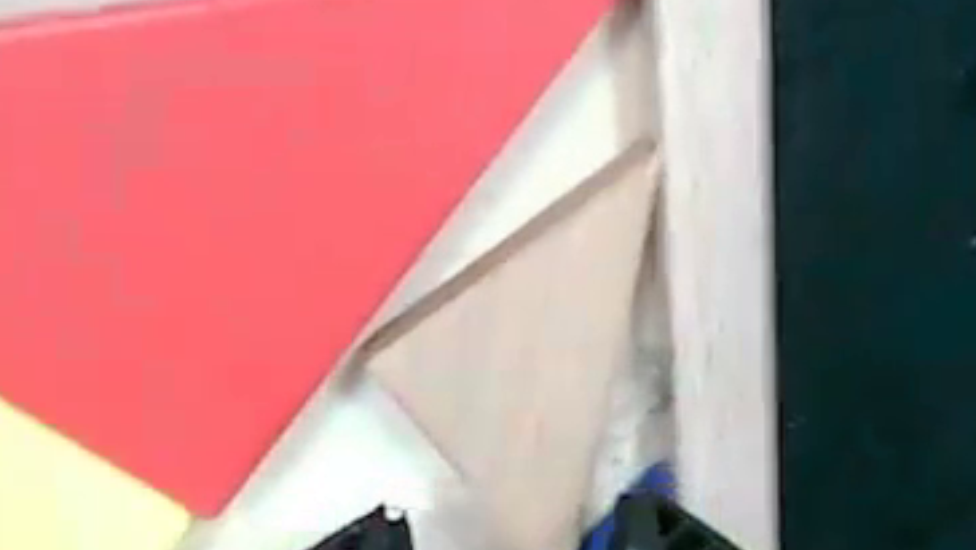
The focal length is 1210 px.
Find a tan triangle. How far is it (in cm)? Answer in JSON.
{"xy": [502, 363], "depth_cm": 12.6}
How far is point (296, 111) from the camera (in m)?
0.112
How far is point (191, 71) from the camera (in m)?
0.110
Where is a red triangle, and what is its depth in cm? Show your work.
Position in the image: (143, 213)
Edge pixels: (147, 7), (217, 512)
Size in pixels = √((217 − 147)² + (512 − 7)²) = 510 px
True size ≈ 4.9 cm
Depth = focal length × true size ÷ size in pixels = 1210 × 4.9 ÷ 510 = 11.6 cm
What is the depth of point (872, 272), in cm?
13.4
